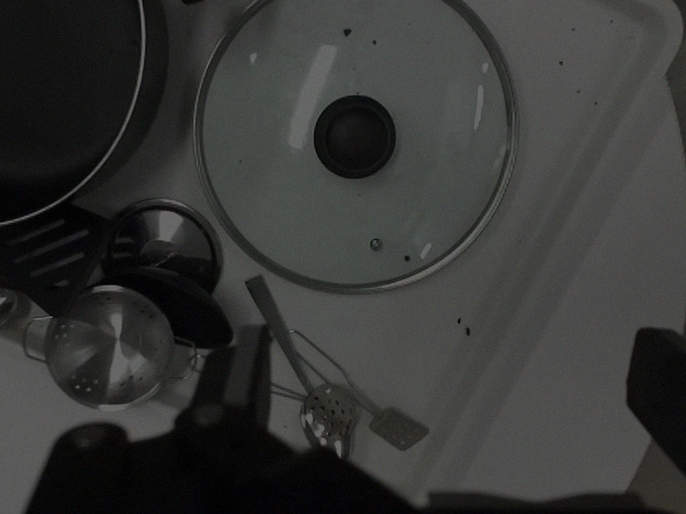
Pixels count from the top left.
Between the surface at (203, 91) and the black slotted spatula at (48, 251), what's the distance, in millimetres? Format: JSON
{"result_mm": 170}

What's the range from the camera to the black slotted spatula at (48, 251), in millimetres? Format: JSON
{"result_mm": 499}

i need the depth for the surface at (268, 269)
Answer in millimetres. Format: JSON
{"result_mm": 526}

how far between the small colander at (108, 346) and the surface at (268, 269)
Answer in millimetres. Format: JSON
{"result_mm": 136}

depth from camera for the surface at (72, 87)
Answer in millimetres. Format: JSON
{"result_mm": 506}

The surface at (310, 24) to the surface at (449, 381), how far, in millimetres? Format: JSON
{"result_mm": 305}

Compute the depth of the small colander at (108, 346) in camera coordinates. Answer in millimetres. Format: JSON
{"result_mm": 496}

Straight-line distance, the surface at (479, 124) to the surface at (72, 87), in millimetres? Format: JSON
{"result_mm": 313}

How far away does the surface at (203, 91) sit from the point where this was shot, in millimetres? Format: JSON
{"result_mm": 509}

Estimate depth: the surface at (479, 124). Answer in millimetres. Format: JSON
{"result_mm": 505}

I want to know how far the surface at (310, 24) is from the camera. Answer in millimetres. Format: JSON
{"result_mm": 498}

